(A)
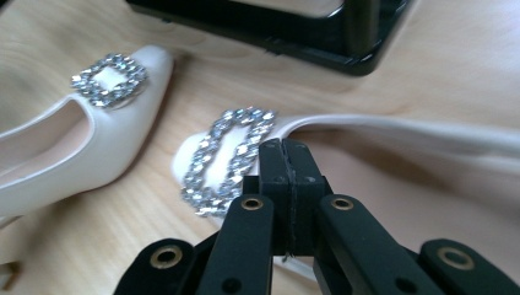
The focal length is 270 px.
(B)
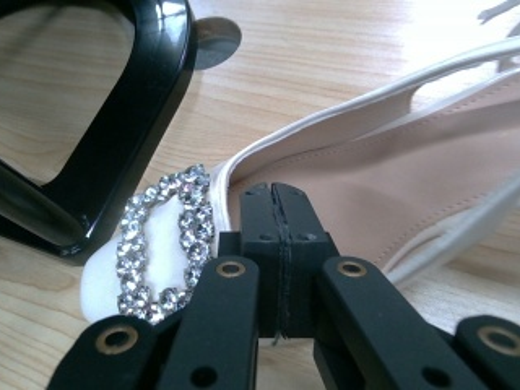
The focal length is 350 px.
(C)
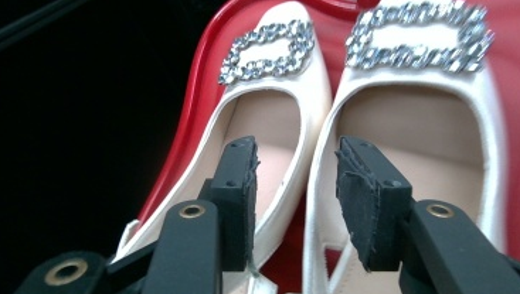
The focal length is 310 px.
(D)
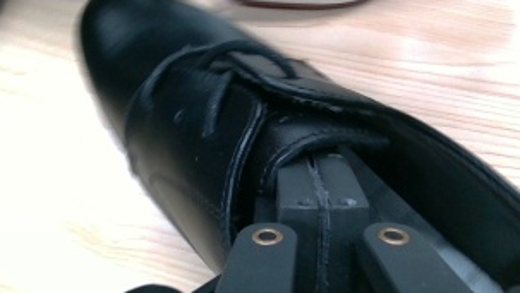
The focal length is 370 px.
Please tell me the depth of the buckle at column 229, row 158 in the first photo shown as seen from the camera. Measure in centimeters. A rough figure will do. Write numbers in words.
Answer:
sixteen centimetres
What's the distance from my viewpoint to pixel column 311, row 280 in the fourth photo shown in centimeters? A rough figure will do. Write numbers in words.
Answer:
eight centimetres
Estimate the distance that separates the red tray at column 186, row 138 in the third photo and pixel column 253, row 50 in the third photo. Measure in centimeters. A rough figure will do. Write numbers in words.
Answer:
nine centimetres
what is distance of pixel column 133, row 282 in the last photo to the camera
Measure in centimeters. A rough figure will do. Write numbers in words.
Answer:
nineteen centimetres
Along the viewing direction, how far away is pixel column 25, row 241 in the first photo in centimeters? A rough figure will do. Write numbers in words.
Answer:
twenty-one centimetres
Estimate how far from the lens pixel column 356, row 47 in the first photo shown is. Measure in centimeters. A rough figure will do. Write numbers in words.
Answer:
fifteen centimetres
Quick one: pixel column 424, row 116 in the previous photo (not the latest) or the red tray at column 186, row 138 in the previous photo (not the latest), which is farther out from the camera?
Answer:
the red tray at column 186, row 138 in the previous photo (not the latest)
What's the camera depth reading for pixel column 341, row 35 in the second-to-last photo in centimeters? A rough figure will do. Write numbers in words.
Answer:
twenty centimetres
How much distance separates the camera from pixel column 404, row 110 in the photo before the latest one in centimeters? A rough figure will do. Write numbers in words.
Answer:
sixteen centimetres
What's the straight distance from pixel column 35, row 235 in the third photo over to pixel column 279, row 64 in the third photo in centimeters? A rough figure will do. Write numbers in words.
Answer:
one hundred one centimetres
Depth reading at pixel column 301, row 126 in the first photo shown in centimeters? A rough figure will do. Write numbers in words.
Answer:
sixteen centimetres
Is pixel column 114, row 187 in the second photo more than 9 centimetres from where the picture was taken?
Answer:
yep
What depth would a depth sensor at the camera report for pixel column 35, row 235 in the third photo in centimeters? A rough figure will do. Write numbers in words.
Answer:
eighty-nine centimetres
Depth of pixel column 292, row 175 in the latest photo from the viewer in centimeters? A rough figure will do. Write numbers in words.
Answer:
nine centimetres
